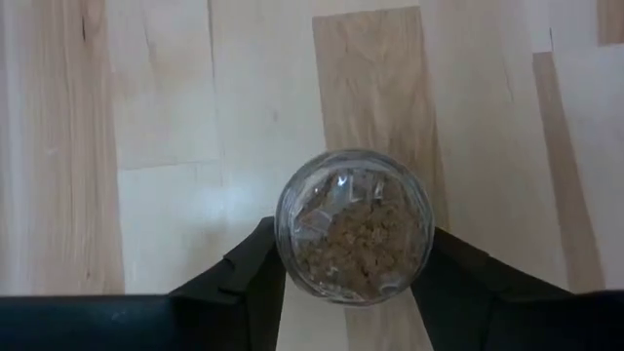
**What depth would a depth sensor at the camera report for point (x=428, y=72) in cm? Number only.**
13.8

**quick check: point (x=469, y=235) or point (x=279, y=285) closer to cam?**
point (x=279, y=285)

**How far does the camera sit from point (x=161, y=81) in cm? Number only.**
13.7

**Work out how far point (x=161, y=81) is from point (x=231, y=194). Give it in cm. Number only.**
5.9

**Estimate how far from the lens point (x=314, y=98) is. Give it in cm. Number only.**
13.7

